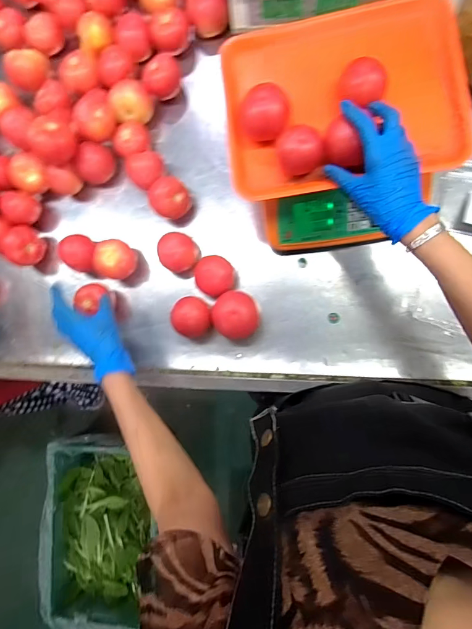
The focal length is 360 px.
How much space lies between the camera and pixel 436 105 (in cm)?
44.8

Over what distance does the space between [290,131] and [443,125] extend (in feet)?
0.619

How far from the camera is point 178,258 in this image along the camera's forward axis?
0.582 m

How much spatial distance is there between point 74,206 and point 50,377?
310 mm

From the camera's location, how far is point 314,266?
1.856 feet

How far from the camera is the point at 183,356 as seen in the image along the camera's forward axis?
59.2 cm

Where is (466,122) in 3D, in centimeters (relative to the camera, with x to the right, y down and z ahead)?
(28.1, -23.4, 44.3)

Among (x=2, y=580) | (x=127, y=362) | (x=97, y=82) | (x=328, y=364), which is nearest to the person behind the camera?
(x=127, y=362)

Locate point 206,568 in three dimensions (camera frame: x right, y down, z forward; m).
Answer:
(-0.024, 0.204, 0.291)

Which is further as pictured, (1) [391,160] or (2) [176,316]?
(2) [176,316]

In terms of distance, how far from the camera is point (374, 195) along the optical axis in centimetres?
41.4

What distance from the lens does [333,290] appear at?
0.560m

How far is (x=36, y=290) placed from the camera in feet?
2.128

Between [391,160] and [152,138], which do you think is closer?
[391,160]

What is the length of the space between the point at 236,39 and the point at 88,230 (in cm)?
37.6

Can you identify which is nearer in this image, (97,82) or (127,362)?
(127,362)

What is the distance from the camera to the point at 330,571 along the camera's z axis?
0.208 m

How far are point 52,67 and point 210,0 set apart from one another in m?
0.317

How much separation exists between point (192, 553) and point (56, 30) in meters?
0.827

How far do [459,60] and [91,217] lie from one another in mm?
582

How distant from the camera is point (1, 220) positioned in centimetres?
63.1

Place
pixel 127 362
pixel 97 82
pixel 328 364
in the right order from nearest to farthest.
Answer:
pixel 127 362 → pixel 328 364 → pixel 97 82

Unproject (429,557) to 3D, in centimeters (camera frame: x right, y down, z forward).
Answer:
(10.5, 13.2, 19.7)
